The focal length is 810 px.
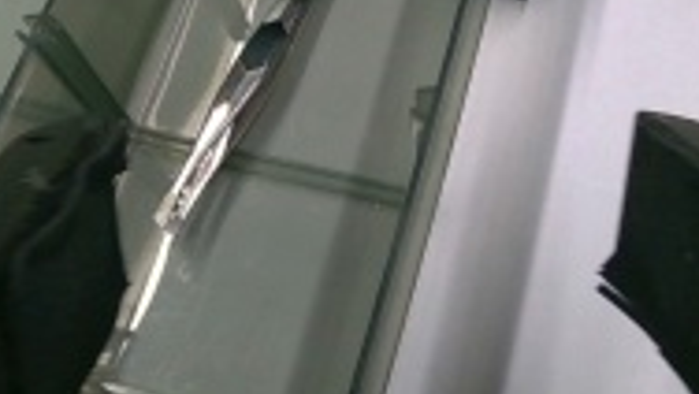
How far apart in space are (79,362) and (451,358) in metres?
0.072

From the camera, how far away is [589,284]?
14.3 centimetres

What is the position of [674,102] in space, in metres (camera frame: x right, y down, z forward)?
(0.061, -0.018, 0.153)

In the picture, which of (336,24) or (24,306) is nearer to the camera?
(24,306)

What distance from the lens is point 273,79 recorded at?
160mm

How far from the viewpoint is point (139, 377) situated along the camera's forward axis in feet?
0.468

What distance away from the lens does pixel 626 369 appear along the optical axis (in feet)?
0.450

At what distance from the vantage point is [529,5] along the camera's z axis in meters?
0.163

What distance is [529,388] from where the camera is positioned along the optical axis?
13.7 cm

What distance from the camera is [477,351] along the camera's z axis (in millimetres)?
140

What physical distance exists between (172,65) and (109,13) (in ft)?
0.074

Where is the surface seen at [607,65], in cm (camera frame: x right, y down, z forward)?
(5.0, -2.6, 15.7)

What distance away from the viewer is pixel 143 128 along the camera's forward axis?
160 millimetres

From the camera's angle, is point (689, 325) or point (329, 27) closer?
point (689, 325)

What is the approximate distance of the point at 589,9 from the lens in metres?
0.162

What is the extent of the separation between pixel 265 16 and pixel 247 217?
4.4cm

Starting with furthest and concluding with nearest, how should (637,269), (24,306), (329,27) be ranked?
(329,27) > (637,269) > (24,306)

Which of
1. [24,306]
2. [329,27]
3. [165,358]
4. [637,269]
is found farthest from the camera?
[329,27]

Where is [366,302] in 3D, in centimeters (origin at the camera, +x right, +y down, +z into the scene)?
(0.3, 1.9, 14.4)

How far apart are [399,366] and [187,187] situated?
2.04 inches

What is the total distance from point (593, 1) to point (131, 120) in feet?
0.312

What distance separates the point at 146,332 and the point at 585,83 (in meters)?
0.095

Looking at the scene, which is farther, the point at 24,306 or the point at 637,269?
the point at 637,269
